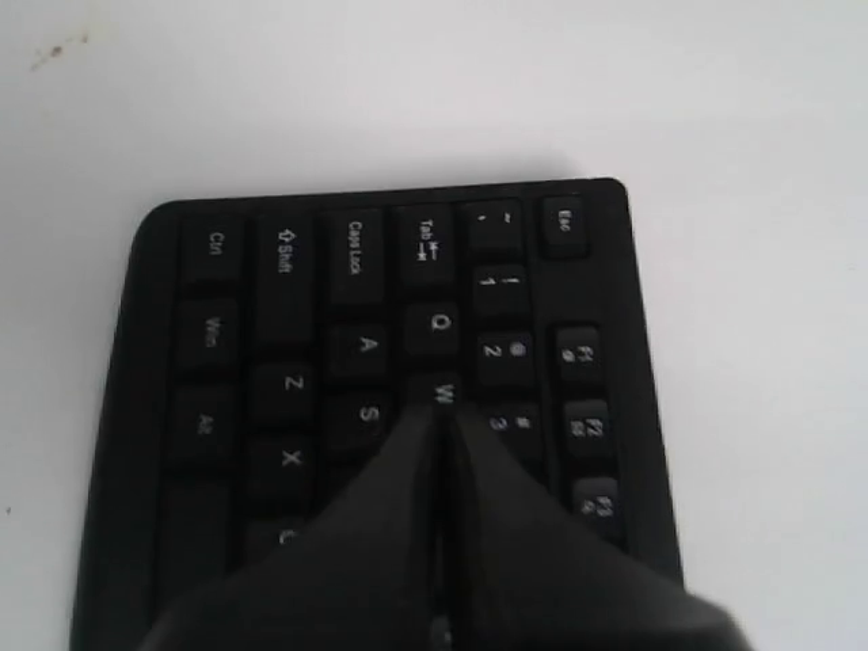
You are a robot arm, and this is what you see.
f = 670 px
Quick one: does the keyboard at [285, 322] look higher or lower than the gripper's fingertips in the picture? The keyboard at [285, 322] is higher in the picture.
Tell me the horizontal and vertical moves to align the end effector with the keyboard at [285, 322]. I'd say 39mm left and 8mm up.
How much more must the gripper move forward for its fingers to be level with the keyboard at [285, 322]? 59mm ahead.
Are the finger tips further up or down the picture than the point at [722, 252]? In the picture, the finger tips appear further down.
